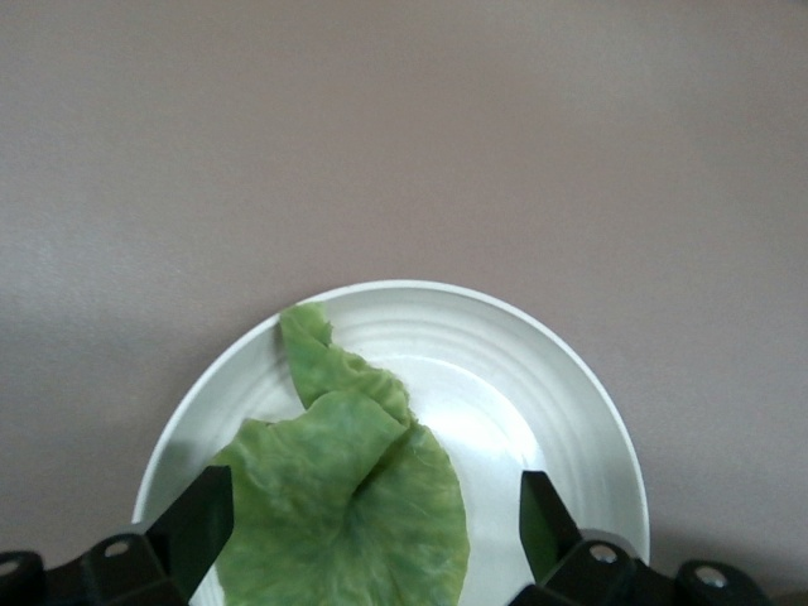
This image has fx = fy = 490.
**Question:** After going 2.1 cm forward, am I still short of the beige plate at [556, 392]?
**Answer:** Yes.

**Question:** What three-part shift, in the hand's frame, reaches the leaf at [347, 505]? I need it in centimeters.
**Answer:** left by 1.3 / down by 1.6 / forward by 2.4

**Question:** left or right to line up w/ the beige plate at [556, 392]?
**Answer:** right

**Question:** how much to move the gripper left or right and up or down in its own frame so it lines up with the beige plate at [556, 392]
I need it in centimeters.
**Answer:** right by 7.4 / up by 2.2

